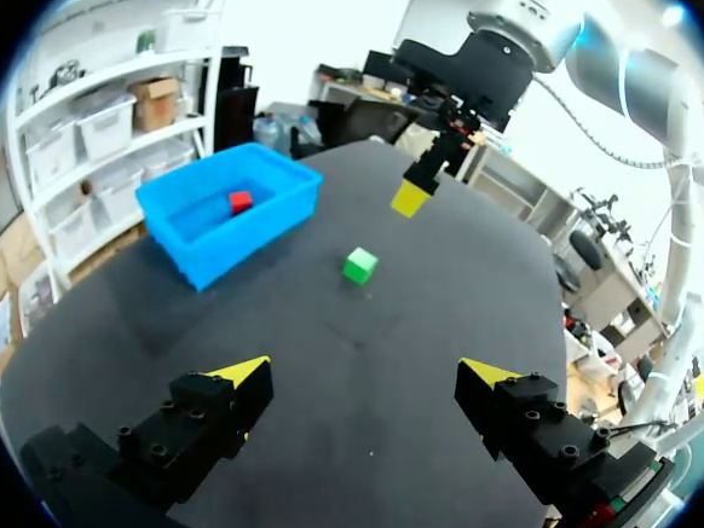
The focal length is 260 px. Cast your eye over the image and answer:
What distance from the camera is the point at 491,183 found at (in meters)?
2.318

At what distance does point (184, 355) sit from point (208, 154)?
4.789ft

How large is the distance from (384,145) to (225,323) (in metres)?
0.742

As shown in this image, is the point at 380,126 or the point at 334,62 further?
the point at 334,62

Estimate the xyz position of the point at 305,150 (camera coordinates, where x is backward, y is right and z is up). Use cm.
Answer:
(-124.2, -25.1, 60.0)

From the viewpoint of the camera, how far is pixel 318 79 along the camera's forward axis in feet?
6.878

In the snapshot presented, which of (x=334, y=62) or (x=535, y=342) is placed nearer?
(x=535, y=342)

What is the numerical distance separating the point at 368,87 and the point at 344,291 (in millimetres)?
2874

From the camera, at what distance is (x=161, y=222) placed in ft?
0.705

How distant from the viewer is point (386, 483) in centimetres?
16.4

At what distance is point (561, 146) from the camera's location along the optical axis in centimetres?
180.4

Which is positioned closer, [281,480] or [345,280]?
[281,480]

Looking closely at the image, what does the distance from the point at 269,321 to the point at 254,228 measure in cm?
11.2

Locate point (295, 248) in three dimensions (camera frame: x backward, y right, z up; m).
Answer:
(-0.342, -0.077, 0.021)

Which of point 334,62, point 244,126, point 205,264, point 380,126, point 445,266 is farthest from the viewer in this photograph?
point 334,62

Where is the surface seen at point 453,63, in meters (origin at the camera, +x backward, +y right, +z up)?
(-0.144, 0.077, 0.160)

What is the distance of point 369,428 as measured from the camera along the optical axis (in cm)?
20.2

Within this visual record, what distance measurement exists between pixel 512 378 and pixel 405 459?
18.3 centimetres

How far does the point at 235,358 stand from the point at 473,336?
0.296 meters

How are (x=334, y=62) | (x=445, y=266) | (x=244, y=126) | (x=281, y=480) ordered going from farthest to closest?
(x=334, y=62) > (x=244, y=126) > (x=445, y=266) > (x=281, y=480)

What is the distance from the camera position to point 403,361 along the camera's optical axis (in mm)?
264

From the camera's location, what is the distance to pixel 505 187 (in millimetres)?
2187

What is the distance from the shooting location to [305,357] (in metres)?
0.239
